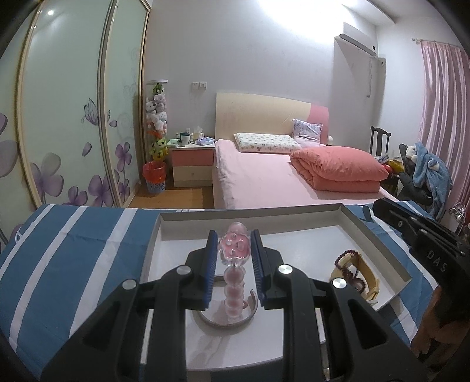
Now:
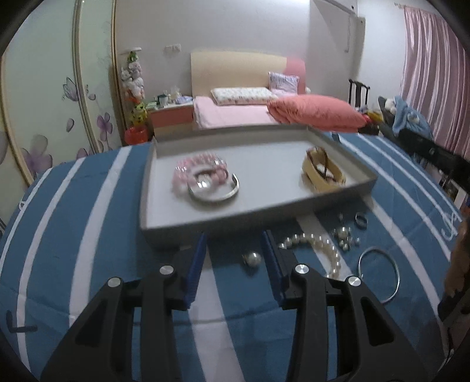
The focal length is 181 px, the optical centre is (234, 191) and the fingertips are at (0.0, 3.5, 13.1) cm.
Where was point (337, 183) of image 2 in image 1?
[368, 294]
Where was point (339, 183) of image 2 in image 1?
[371, 295]
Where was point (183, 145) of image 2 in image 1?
[193, 226]
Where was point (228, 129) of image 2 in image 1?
[246, 211]
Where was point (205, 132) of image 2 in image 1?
[220, 215]
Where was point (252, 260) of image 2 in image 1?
out of view
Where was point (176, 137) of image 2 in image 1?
[185, 214]
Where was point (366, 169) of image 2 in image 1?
[401, 268]
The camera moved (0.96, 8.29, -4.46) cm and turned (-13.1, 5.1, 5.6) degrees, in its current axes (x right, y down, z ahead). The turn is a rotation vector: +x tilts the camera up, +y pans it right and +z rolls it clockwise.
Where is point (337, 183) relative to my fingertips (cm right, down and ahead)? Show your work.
Match in image 1: (368, 294)
Lens distortion: too large to triangulate
Depth by eye ~ 22.8 cm
Right of the camera ~ 14.7 cm
Down from the camera ~ -1.2 cm
From the fingertips = (right, down, depth) - fingertips = (14.7, -1.2, 22.8) - (0.0, 3.5, 13.1) = (14.7, -4.7, 9.7) cm
If I closed now, would that point be between the fingertips? no
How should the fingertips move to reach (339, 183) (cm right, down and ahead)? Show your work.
Match in image 1: (371, 295)
Lens distortion: too large to triangulate
Depth by eye ~ 21.8 cm
Right of the camera ~ 14.4 cm
Down from the camera ~ -1.1 cm
From the fingertips = (right, down, depth) - fingertips = (14.4, -1.1, 21.8) - (0.0, 3.5, 13.1) = (14.4, -4.6, 8.7) cm
If I closed now, would that point be between the fingertips? no
